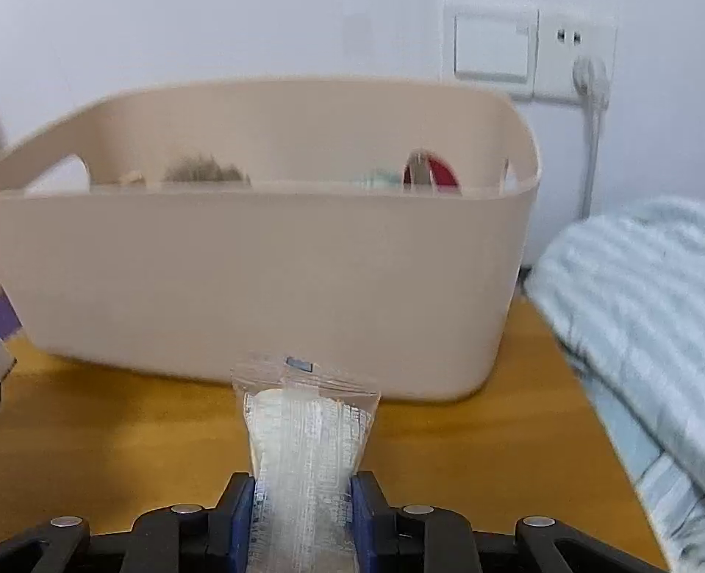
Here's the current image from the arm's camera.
Operator: From the viewpoint of this shot, is the surface at (86,395) under 680 mm away? True or false?
Robot: true
Operator: Which one is less deep in the scene, the surface at (259,429) or the surface at (654,169)?
Robot: the surface at (259,429)
Operator: the surface at (607,368) or the surface at (595,180) nearer to camera
Robot: the surface at (607,368)
Operator: depth from camera for the surface at (464,479)
(Unit: mm)
Robot: 230 mm
Operator: Can you tell how far the surface at (365,251) is from the camera? (Unit: mm)
Robot: 207 mm
Operator: What is the true 3D distance from the surface at (86,395) to the surface at (464,479)? (Unit: mm)
Robot: 202 mm
